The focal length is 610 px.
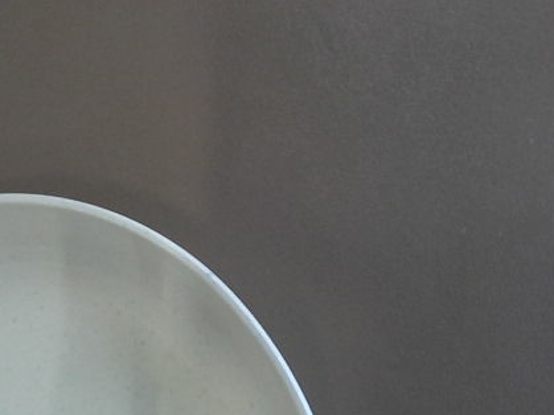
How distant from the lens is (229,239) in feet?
0.651

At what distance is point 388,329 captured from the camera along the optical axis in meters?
0.187

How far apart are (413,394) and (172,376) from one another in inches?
2.86

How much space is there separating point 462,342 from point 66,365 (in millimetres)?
123

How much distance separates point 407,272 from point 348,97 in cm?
6.0

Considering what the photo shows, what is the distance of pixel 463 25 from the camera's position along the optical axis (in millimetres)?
203

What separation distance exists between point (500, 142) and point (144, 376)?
0.435 feet

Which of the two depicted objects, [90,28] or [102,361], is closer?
[102,361]

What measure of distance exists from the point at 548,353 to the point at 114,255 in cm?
13.0

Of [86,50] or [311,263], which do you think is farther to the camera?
[86,50]

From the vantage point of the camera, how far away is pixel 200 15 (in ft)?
0.706

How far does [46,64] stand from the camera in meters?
0.219

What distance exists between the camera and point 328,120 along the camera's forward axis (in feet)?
0.664

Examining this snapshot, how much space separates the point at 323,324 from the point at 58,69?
0.427 feet

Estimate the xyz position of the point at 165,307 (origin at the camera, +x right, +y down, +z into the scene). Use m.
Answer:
(-0.035, 0.031, 0.188)

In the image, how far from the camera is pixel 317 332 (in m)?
0.190

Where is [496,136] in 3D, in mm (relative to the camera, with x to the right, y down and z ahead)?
(68, -22, 195)

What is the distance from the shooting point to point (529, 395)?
0.589 feet

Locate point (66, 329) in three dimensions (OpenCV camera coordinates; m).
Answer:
(-0.068, 0.040, 0.194)

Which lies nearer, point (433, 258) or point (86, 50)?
point (433, 258)

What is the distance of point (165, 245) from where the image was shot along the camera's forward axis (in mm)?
174
